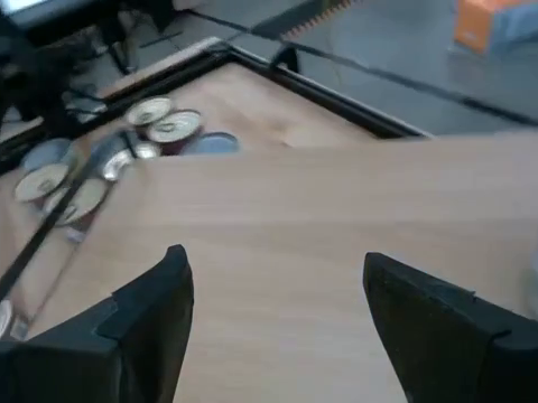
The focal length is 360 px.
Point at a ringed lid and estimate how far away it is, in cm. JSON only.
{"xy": [43, 180], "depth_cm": 52.9}
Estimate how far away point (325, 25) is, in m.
2.97
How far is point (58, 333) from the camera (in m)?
0.06
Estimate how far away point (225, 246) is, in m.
0.22
